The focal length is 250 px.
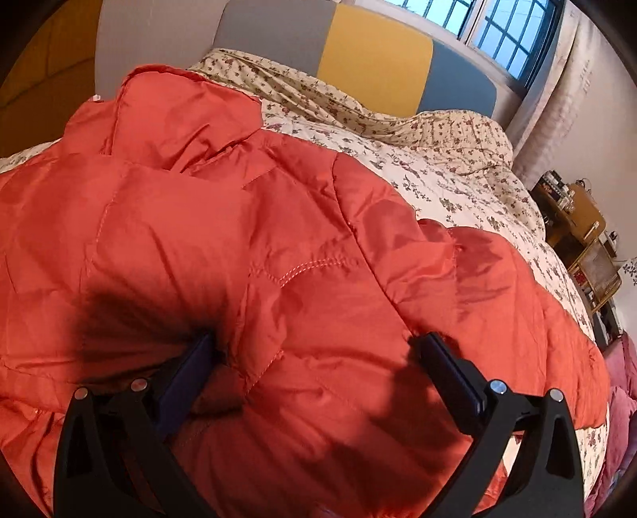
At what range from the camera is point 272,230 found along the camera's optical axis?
129mm

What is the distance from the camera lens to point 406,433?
0.268 feet

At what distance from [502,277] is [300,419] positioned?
0.529 ft

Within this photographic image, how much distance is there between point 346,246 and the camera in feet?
0.45

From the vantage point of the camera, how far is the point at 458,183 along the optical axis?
19.85 inches

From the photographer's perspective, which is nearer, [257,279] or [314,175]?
[257,279]

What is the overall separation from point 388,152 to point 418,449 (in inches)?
20.45

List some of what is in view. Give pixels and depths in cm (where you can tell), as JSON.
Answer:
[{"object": "floral bedspread", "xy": [458, 175]}, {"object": "barred window", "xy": [497, 28]}, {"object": "large orange quilted jacket", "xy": [278, 247], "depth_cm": 12.4}]

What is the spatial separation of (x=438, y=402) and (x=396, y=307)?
2.11 inches

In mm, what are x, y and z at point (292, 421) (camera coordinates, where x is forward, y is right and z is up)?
(76, -10, -57)

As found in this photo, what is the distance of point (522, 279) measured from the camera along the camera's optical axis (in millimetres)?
155

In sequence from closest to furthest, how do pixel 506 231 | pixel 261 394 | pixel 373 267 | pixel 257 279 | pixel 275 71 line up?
pixel 261 394
pixel 257 279
pixel 373 267
pixel 506 231
pixel 275 71

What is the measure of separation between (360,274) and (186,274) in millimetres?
84

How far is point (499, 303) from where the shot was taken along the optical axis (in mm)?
128

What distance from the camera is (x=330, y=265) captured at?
0.410 feet

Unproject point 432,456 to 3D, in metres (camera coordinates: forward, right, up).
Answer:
(0.075, 0.050, -0.084)

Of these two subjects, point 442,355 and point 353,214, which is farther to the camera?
point 353,214

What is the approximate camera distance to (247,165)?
0.528 feet
